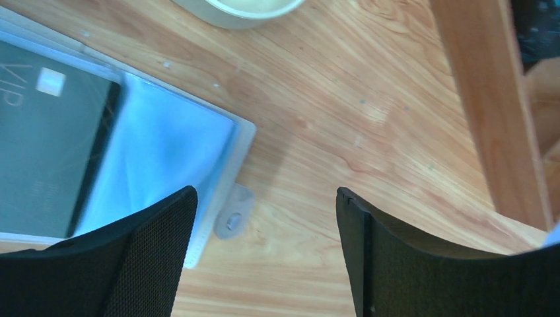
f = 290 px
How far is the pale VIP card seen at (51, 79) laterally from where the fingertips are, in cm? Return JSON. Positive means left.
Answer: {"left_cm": 9.7}
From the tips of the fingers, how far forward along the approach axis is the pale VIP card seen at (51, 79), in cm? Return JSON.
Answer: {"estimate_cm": 2.7}
